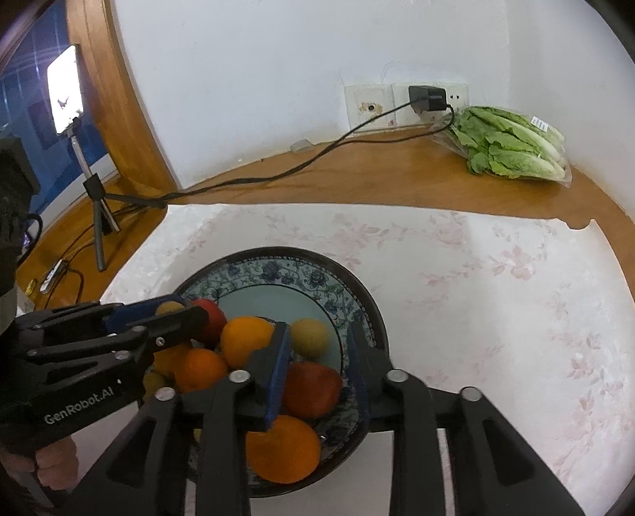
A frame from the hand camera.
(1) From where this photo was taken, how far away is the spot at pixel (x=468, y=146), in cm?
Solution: 27.9cm
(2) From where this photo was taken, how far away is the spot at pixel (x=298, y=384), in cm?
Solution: 10.7cm
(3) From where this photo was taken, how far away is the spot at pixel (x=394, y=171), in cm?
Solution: 29.9cm
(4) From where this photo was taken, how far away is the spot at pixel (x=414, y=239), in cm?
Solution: 20.3cm
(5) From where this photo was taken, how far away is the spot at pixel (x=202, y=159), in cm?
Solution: 38.7cm
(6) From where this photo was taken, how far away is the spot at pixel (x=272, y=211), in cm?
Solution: 28.1cm
